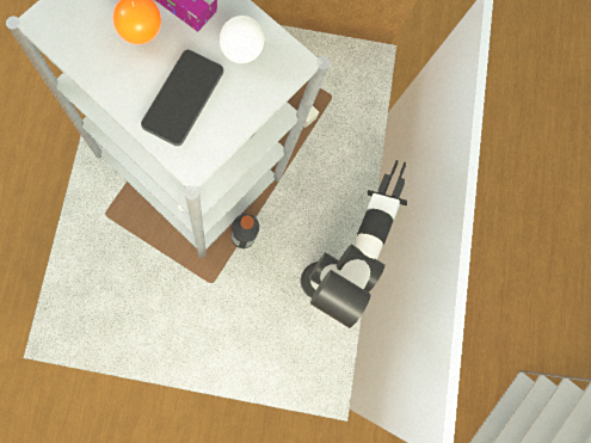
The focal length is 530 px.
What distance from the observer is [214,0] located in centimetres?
78.8

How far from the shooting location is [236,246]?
137.9 centimetres

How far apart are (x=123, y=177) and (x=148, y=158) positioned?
1.422 feet

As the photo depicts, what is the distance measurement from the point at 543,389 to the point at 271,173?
1371 mm

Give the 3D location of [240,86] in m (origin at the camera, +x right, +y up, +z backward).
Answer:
(-0.085, 0.206, -0.805)

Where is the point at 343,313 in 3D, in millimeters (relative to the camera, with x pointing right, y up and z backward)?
(80, -160, -948)

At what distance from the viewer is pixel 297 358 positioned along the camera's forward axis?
1353 millimetres

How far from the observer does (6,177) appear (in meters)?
2.069

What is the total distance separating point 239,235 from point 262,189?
20.5 centimetres

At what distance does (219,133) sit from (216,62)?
0.115 meters

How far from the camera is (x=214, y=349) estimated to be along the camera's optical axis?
1.326m

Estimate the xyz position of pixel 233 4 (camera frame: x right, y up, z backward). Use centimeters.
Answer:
(-9.9, 34.3, -83.1)

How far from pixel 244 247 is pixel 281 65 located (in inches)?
25.20

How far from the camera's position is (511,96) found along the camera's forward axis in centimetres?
247.3

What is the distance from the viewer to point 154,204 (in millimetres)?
1360

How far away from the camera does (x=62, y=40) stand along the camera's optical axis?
0.778 m

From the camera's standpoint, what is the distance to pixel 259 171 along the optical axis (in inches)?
47.55

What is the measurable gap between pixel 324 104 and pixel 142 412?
133.0 centimetres
